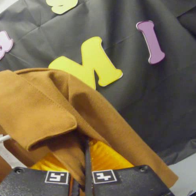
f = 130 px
Estimate the distance between the camera and the spot at pixel column 80, row 157. In cm, please. Format: JSON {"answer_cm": 10.2}
Can you tell how far the spot at pixel column 10, row 13 is from the camera (cm)? Format: JSON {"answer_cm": 59.1}
From this vantage point, how far off is the spot at pixel column 175, row 99 (cm)? Format: JSON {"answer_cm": 74.6}
